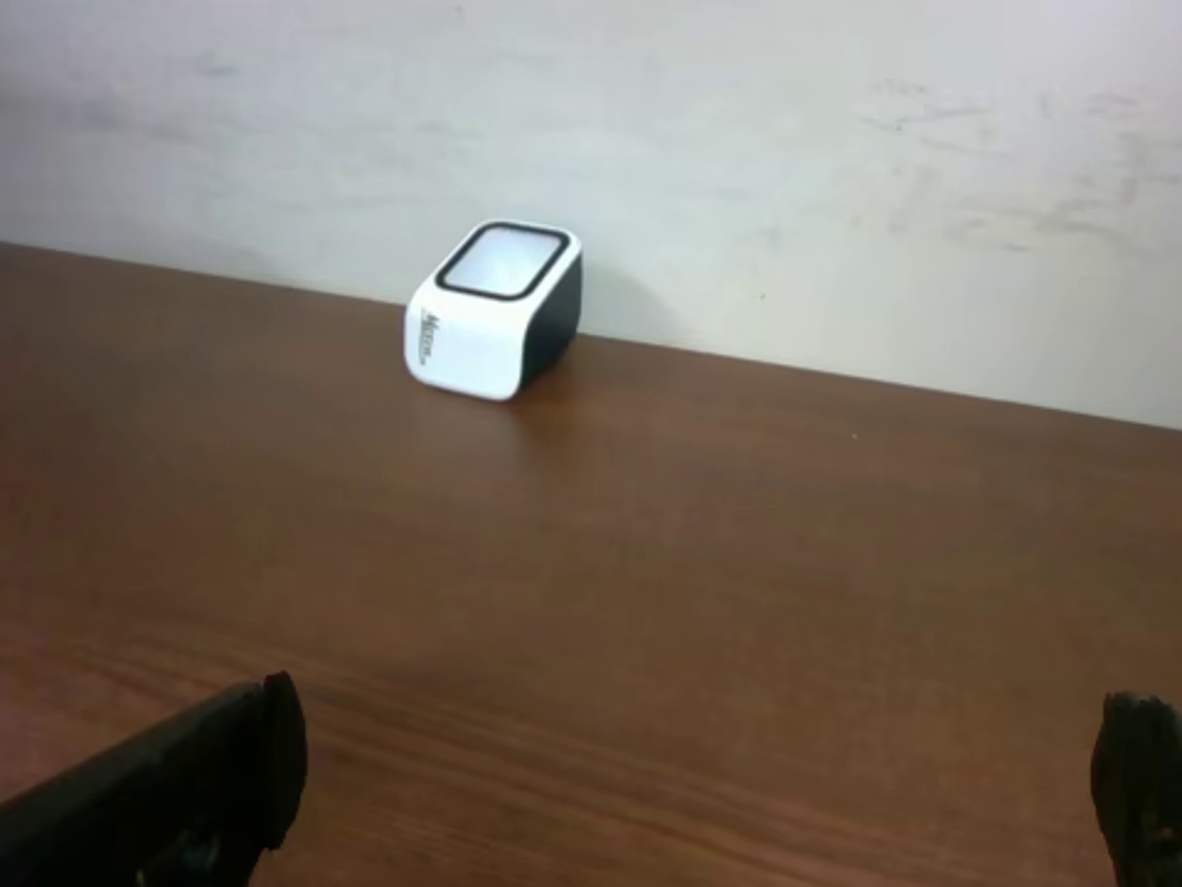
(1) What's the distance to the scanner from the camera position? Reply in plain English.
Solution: Seen from the camera, the scanner lies at a depth of 520mm.
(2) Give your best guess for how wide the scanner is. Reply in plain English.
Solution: Measured across, the scanner comes to 121mm.
